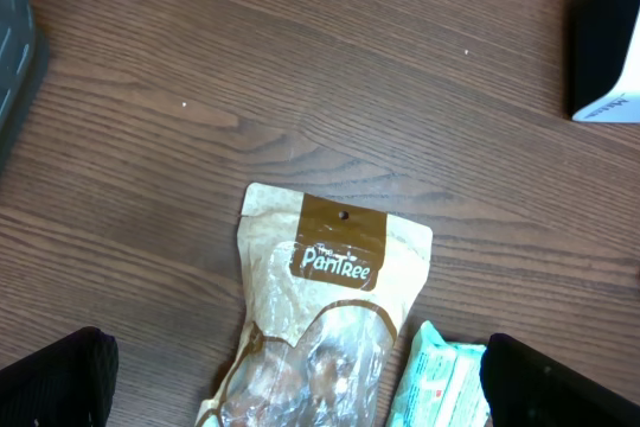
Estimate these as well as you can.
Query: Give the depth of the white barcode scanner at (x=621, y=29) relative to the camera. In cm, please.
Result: approximately 27.9 centimetres
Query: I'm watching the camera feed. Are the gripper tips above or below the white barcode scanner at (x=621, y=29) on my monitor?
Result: below
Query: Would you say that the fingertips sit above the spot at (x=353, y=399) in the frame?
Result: yes
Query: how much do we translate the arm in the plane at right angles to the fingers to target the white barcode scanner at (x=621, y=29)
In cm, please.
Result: right: 23.9 centimetres; up: 7.1 centimetres
